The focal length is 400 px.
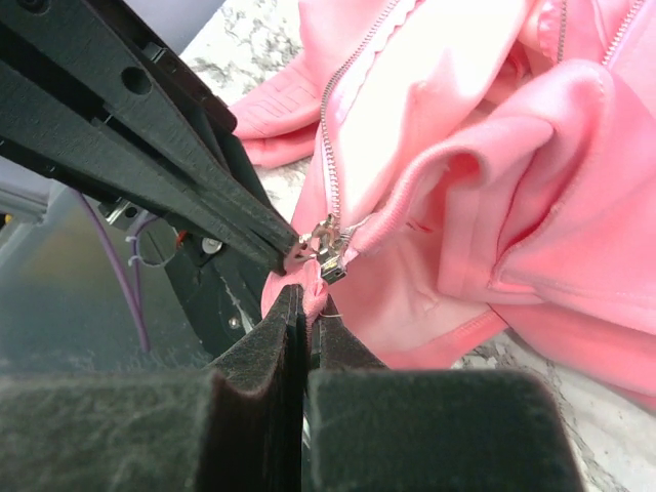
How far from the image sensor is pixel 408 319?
0.24m

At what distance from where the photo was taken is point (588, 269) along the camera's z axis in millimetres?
179

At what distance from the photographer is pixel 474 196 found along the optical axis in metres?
0.15

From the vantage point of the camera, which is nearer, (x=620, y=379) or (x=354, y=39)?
(x=620, y=379)

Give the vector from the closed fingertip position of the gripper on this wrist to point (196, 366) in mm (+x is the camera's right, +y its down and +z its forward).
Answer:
(-139, 107, 281)

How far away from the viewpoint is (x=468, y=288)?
21.8 centimetres

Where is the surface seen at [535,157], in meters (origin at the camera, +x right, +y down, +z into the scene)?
(0.074, -0.033, 0.145)

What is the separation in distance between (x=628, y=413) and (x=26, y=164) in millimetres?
348

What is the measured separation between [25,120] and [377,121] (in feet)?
0.44

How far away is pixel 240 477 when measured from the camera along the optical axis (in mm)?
47

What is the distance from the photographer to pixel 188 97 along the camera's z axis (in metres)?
0.17

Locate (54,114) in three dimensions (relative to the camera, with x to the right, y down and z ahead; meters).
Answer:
(-0.087, -0.042, 0.125)

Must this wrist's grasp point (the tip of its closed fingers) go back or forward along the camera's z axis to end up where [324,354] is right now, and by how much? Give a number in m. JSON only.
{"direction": "back", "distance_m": 0.062}

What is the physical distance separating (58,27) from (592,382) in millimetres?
335

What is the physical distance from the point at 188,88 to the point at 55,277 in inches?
22.92

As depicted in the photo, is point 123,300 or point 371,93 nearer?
point 371,93

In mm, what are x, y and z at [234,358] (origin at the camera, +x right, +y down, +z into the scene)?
(-21, 23, 85)

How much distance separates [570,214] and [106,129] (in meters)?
0.17

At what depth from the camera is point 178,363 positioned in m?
0.44

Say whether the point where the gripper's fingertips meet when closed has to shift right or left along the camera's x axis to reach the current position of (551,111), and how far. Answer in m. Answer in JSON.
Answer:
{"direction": "right", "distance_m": 0.081}

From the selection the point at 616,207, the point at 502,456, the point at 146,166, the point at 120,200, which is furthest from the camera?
the point at 120,200

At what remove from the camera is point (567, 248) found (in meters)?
0.17

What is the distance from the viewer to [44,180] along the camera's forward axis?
0.69 meters

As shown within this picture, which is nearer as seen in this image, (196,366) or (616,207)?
(616,207)

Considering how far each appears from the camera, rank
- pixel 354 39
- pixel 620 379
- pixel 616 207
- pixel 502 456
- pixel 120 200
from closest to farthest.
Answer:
1. pixel 502 456
2. pixel 616 207
3. pixel 120 200
4. pixel 620 379
5. pixel 354 39

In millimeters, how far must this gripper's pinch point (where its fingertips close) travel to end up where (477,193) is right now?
74

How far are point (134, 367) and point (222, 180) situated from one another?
42.2 centimetres
